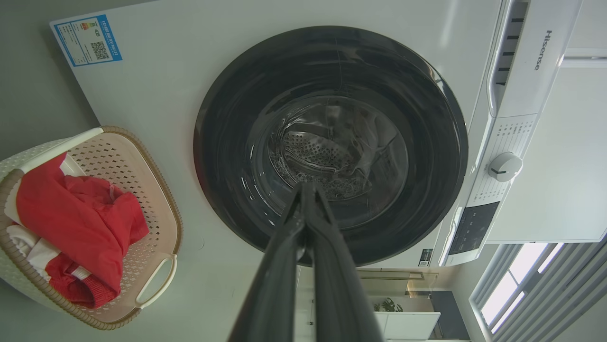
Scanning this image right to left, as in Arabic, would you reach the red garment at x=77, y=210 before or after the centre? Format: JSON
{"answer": "after"}

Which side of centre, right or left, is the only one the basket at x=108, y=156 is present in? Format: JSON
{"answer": "left"}

